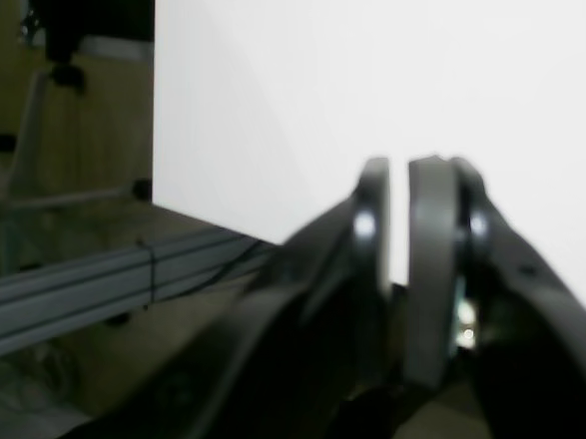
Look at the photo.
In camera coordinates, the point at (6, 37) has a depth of 205 cm.
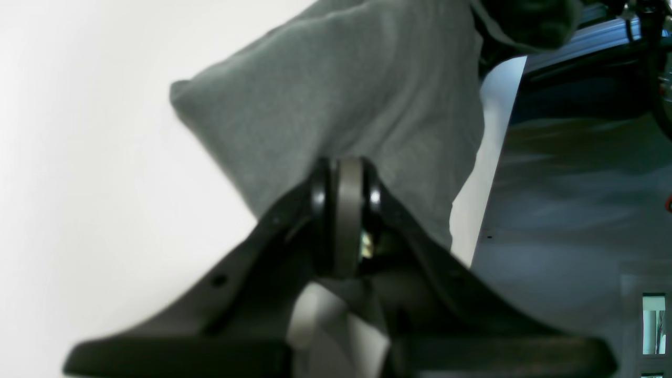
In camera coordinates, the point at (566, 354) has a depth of 4 cm.
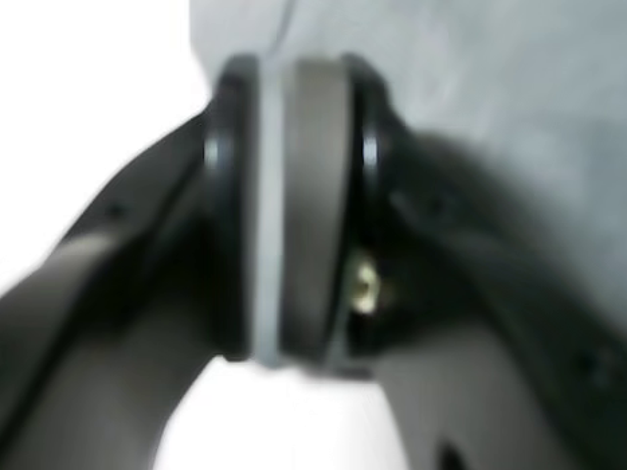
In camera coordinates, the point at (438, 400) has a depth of 9 cm.
